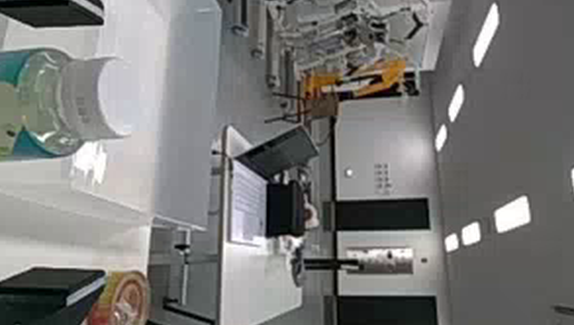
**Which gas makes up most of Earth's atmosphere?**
Nitrogen

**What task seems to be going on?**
Possibly handling tabletop items with a gripper

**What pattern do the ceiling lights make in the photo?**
They appear as separate bright white patches spread across a grey ceiling.

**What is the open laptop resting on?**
The open laptop is on a white table.

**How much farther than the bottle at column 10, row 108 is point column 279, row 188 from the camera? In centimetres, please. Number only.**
138.8

